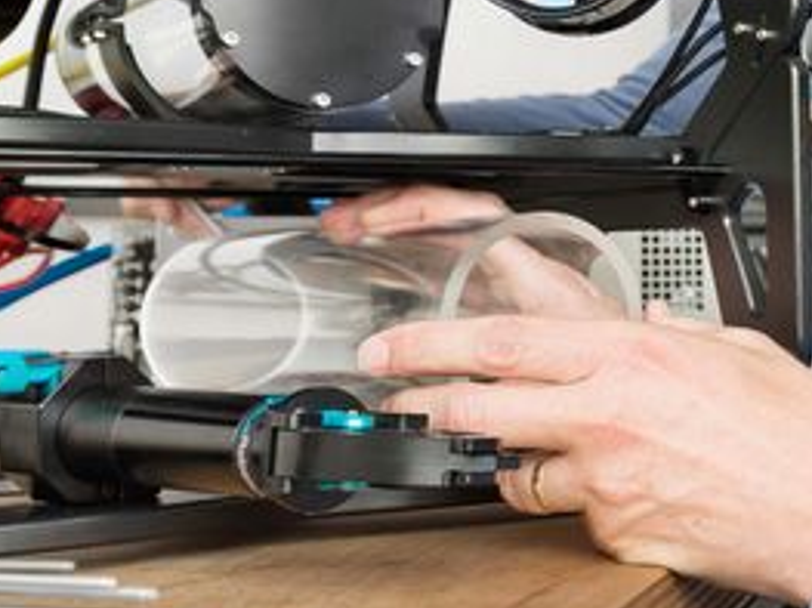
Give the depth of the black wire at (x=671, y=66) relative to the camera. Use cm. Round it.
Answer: 115 centimetres
